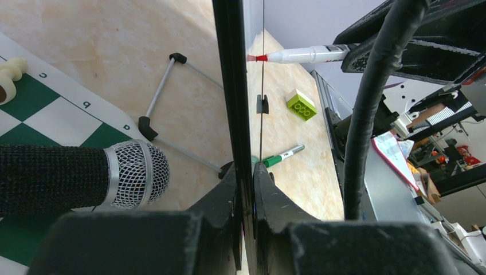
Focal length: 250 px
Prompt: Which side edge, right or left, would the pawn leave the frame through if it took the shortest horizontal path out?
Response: left

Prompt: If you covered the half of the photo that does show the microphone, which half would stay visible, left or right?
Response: right

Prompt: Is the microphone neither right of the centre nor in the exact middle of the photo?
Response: yes

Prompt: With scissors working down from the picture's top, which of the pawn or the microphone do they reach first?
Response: the pawn

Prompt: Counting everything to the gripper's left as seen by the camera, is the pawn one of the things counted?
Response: yes

